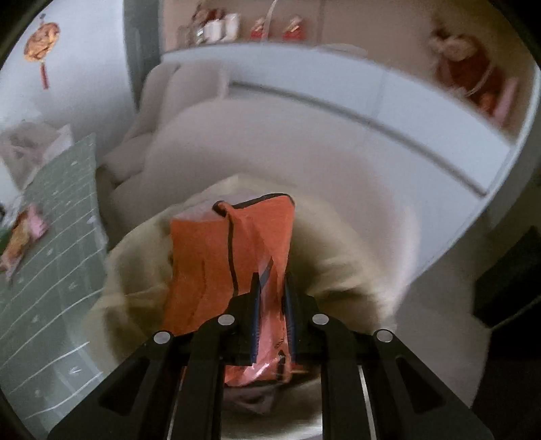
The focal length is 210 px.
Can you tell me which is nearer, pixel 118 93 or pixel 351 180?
pixel 351 180

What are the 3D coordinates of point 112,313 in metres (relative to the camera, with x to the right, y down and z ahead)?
(-0.104, 0.057, 0.100)

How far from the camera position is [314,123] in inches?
24.86

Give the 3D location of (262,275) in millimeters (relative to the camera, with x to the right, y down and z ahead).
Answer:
(-5, 26, 113)

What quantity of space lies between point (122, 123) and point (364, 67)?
2.162 meters

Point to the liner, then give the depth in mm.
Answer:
(135, 271), 142 mm

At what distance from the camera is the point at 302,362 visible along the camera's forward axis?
0.063m

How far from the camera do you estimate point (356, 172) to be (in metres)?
0.172

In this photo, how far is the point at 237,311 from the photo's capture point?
8.3 cm

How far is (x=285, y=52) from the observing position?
501mm

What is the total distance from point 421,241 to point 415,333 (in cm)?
60.6

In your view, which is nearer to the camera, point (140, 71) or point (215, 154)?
point (215, 154)

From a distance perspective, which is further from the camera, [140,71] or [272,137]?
[140,71]

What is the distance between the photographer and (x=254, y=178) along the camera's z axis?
0.645 ft

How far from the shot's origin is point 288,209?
0.143m

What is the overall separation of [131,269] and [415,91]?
2.145 feet

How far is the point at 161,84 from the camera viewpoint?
0.834 meters

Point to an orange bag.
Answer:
[210, 267]

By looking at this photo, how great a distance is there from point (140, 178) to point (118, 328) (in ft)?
3.013
